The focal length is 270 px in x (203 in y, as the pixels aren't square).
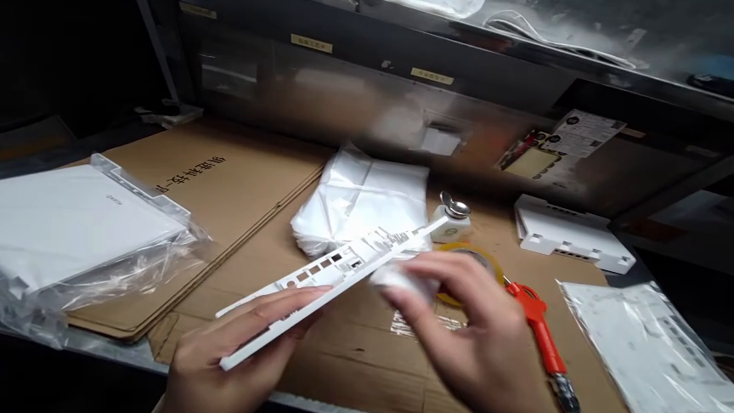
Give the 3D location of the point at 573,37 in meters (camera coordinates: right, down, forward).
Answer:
(0.306, -0.330, 0.320)

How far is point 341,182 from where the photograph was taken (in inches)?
19.90

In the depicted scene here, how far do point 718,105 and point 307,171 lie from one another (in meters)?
0.649

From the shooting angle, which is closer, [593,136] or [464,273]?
[464,273]

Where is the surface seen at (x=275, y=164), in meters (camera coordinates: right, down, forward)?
(-0.183, -0.117, 0.559)

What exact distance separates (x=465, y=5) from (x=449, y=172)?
0.396m

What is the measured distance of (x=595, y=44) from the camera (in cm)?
31.6

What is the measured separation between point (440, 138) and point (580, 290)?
446 millimetres

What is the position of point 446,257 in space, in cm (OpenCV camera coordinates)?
(5.9, 4.9, 19.8)

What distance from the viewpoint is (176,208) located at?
404 mm

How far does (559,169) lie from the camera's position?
51.6 centimetres

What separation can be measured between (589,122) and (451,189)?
0.318 metres

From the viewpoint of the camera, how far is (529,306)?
1.296 feet

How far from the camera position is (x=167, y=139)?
1.903 ft

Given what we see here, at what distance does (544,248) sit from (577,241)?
0.232 feet

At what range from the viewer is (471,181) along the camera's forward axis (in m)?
0.595

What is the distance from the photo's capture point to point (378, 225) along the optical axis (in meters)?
0.425

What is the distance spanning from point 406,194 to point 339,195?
0.133 meters

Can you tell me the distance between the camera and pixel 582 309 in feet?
1.398
